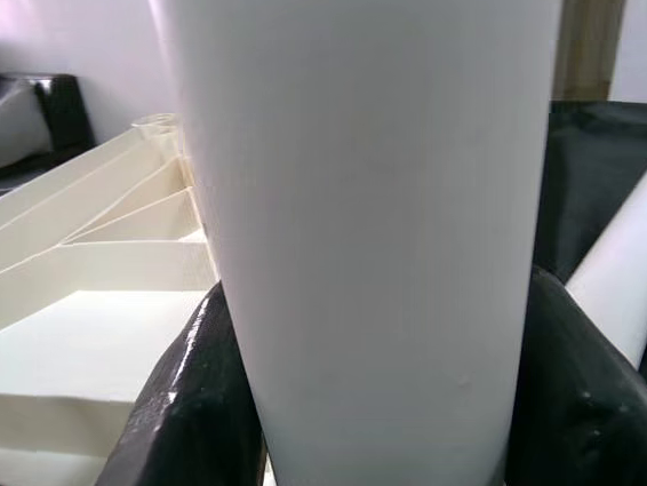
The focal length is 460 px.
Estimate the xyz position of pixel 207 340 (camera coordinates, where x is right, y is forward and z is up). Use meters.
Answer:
(-0.016, 0.063, -0.013)

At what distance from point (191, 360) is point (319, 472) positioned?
0.023 metres

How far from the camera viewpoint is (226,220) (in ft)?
0.177

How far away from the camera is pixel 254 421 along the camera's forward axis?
2.46 inches

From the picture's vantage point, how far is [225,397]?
5.7cm

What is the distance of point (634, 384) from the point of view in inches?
2.17

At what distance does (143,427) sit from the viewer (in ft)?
0.182

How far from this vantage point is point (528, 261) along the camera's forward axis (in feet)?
0.183

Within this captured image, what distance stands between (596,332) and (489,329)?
0.018 meters

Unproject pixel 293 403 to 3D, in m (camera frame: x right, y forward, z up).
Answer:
(-0.004, 0.058, -0.020)

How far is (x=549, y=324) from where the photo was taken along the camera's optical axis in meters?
0.061

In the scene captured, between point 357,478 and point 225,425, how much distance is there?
0.019 meters

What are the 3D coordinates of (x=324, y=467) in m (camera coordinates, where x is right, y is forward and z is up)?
(0.000, 0.061, -0.030)

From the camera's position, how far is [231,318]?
61mm

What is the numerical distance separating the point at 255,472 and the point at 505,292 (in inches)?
1.65

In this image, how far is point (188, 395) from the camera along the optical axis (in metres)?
0.056

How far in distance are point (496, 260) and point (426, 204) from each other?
0.036 feet
